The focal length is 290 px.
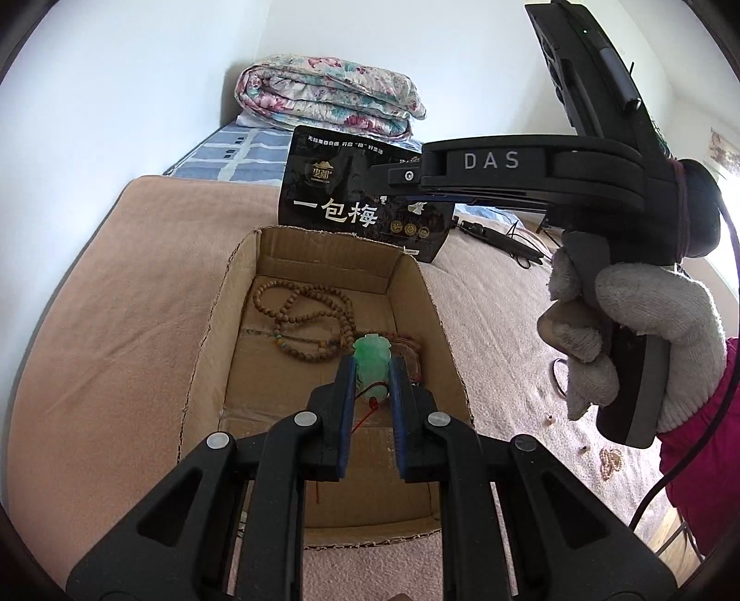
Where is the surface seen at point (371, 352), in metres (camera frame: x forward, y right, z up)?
(0.122, 0.000, -0.026)

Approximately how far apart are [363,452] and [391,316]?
0.506ft

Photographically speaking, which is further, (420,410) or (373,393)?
(373,393)

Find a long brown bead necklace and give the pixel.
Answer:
(301, 319)

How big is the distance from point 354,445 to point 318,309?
14.0 cm

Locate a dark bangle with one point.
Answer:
(558,377)

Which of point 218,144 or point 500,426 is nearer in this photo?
point 500,426

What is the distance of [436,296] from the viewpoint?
0.37m

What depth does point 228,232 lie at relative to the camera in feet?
1.14

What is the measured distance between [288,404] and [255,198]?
354 millimetres

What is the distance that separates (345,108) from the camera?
94.3 centimetres

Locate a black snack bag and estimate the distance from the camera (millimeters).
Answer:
[361,208], 364 millimeters

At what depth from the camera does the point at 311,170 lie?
0.33m

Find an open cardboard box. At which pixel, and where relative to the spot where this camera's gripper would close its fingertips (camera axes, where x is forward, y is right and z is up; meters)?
[211,333], offset (0.037, -0.106, 0.007)

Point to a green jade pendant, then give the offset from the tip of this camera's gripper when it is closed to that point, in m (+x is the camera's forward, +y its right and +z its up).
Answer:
(373, 361), offset (-0.011, 0.001, 0.005)

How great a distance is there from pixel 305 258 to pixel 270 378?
0.440ft

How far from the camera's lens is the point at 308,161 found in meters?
0.32

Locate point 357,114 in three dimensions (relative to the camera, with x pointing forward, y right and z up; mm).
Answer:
(958, -53, 688)

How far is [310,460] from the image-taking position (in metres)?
0.06

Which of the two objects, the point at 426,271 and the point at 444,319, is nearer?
the point at 444,319

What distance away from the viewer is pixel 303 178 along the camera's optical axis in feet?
1.08

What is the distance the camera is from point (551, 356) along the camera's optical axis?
13.52 inches
